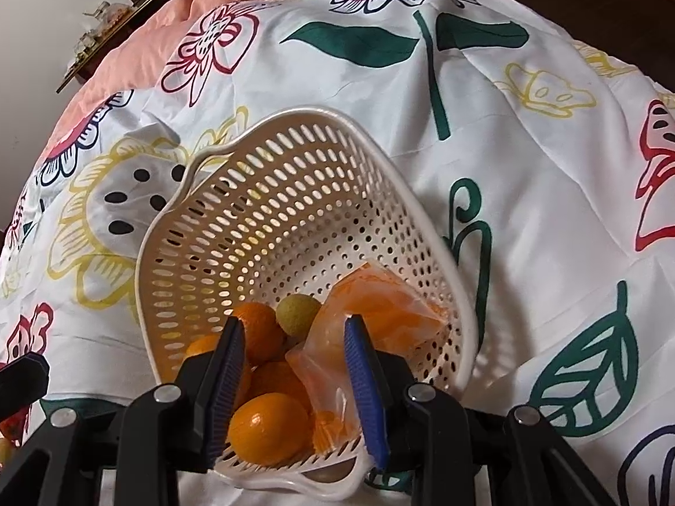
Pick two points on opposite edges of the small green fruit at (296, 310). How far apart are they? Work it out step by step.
Physical size ~ 2.4 cm
Edges: (286, 333), (304, 294)
Size in pixels = sqrt((304 - 286)**2 + (333 - 294)**2) = 43 px
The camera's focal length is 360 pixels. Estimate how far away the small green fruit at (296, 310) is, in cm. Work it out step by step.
Depth = focal length * physical size / size in pixels = 360 * 2.4 / 43 = 20.1 cm
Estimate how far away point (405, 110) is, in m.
0.221
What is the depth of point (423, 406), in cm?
7.2
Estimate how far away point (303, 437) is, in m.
0.146
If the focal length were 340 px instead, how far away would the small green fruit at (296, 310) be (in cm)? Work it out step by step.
Depth = focal length * physical size / size in pixels = 340 * 2.4 / 43 = 19.0 cm
